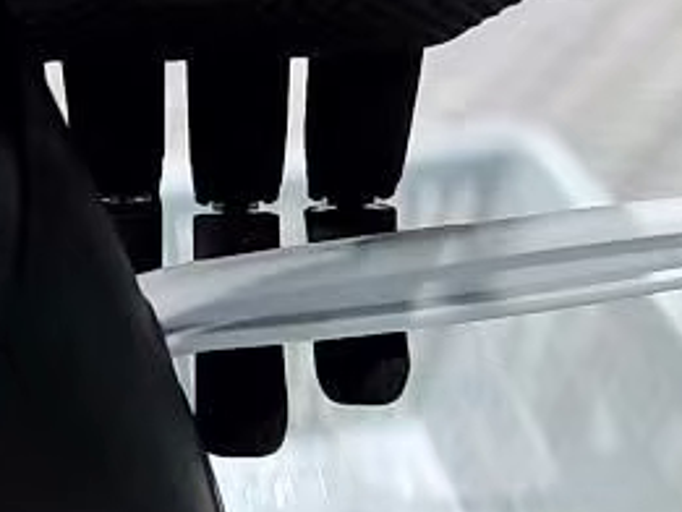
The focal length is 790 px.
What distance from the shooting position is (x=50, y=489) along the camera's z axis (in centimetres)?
6.7

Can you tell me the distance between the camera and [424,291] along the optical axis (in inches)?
4.81

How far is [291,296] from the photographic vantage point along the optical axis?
0.350ft

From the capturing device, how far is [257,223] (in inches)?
5.53

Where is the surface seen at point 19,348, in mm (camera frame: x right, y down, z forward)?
(-25, 7, 57)

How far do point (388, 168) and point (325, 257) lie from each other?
0.032m

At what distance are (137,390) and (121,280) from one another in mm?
10

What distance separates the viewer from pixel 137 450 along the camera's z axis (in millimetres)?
71

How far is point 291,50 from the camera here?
0.086 m

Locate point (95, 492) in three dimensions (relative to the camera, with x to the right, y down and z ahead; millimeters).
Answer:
(-23, 22, 70)

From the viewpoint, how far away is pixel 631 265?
15.2 centimetres

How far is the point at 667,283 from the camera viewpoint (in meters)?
0.156

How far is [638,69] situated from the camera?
3.288 ft

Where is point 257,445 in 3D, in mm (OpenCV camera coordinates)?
(-15, 34, 140)
